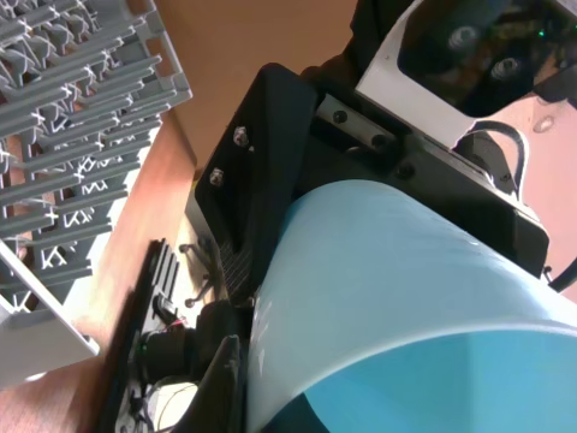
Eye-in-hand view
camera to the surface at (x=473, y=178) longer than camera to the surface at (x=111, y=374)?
No.
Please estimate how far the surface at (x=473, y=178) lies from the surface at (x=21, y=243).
35.8 cm.
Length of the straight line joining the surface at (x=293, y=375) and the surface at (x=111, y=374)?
44.2 cm.
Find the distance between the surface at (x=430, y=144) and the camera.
16.7 cm.
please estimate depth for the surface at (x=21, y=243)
33.0 cm.
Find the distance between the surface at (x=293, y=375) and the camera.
6.3 cm.
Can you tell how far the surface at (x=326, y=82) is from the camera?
16.1 cm.
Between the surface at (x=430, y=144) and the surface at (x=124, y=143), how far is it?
40.2 cm.
